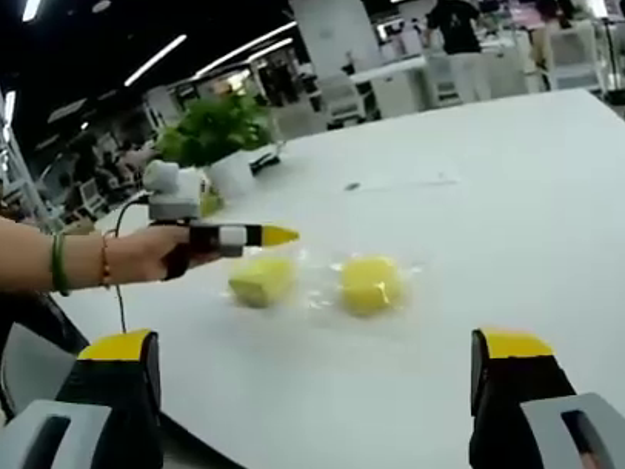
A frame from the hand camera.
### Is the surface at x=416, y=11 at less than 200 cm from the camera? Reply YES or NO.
NO

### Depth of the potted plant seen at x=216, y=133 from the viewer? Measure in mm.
897 mm

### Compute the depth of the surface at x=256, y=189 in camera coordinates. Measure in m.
1.00 m

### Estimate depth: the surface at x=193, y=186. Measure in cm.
37 cm

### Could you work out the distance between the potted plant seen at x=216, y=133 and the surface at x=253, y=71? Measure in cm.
493 cm

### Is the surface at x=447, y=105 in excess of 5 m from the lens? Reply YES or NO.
NO

